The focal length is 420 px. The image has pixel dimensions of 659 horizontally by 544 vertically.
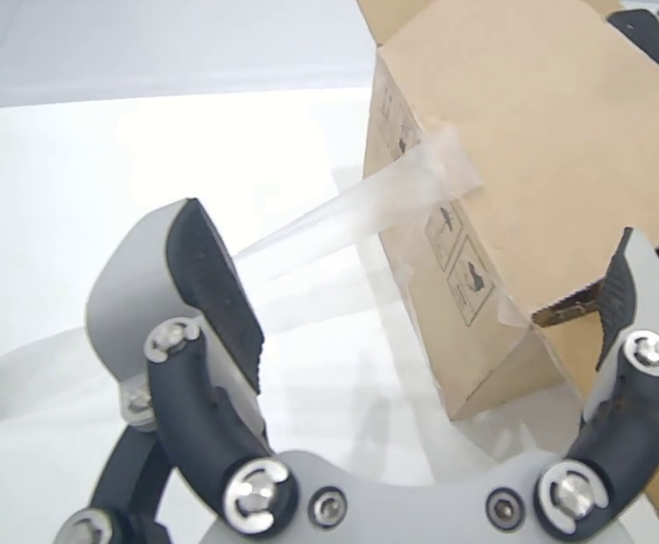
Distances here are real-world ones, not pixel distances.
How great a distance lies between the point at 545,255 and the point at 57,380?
1.097 ft

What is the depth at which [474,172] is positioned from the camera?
22.1 centimetres

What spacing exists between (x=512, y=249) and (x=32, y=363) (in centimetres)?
33.9

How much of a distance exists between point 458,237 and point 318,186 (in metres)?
0.23

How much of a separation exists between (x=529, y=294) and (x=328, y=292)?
0.21 m

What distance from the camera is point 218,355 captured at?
0.09m

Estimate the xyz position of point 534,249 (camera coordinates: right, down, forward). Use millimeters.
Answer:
(99, -10, 192)

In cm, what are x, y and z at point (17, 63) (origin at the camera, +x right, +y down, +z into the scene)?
(-106.4, -70.3, 150.7)

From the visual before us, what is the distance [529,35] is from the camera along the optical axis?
22.3 cm

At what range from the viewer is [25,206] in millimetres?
414

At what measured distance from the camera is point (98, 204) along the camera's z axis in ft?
1.37

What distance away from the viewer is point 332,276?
1.246 feet

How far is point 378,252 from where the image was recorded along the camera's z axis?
1.287 feet

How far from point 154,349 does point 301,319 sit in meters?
0.28

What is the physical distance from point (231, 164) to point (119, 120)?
13.7 cm

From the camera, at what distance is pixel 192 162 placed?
447 millimetres

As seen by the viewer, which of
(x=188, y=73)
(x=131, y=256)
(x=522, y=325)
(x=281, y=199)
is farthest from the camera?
(x=188, y=73)

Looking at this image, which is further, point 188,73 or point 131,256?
point 188,73

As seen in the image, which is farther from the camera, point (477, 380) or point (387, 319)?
point (387, 319)

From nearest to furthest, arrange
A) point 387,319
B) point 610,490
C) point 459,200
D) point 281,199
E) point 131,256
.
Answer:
point 610,490
point 131,256
point 459,200
point 387,319
point 281,199

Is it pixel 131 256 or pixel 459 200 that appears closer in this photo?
pixel 131 256

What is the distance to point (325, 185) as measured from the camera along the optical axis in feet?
1.42

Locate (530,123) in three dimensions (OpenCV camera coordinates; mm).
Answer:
(110, -81, 209)
